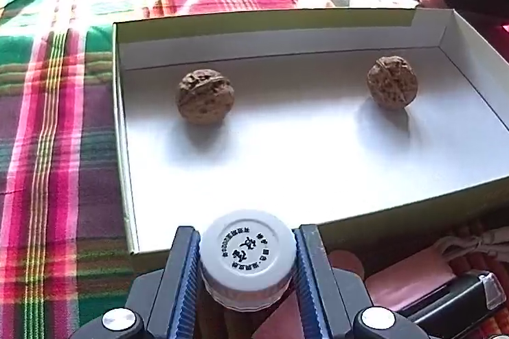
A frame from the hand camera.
1. Who is nearer to the camera, the walnut @ <205, 95> or the white bottle cap @ <247, 250>?
the white bottle cap
2. Ignore everything else; how wide is the walnut @ <205, 95>?
29 millimeters
3. Camera distance of the white box @ <305, 148>?
217 millimeters
